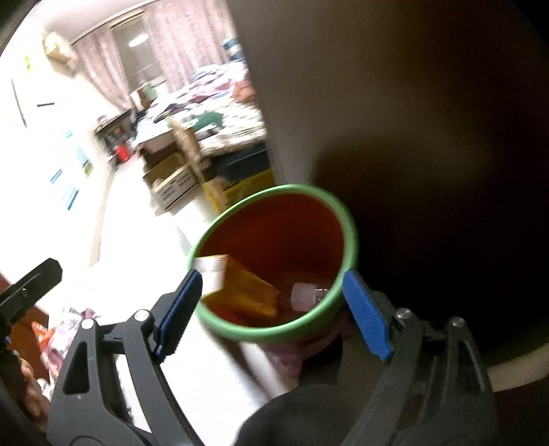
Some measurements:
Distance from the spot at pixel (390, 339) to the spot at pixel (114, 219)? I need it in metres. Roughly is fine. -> roughly 1.99 metres
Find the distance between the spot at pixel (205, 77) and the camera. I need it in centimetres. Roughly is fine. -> roughly 157 centimetres
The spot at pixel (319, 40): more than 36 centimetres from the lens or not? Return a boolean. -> false
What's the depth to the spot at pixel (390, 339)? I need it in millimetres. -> roughly 60 millimetres
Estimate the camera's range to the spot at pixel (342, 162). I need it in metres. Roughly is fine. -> roughly 0.24 metres
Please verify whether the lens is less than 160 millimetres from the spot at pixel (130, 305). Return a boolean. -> false
